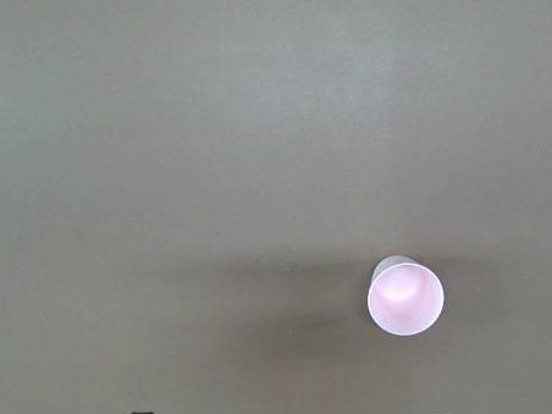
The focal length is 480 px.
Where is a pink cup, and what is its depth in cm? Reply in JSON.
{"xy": [406, 291], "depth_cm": 55.0}
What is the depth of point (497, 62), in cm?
51.0
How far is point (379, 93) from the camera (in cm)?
51.9
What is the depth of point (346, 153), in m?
0.532
